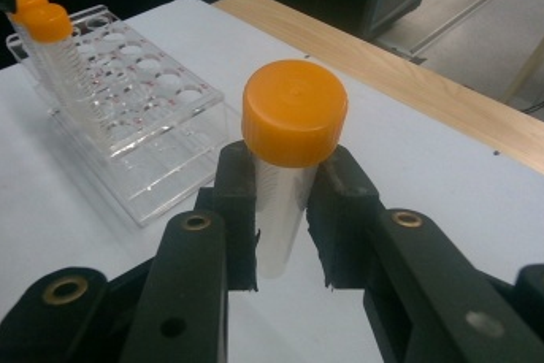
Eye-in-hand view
Prompt: Any idea how wide the orange cap seen at (48, 22) is? (in m)
Response: 0.021 meters

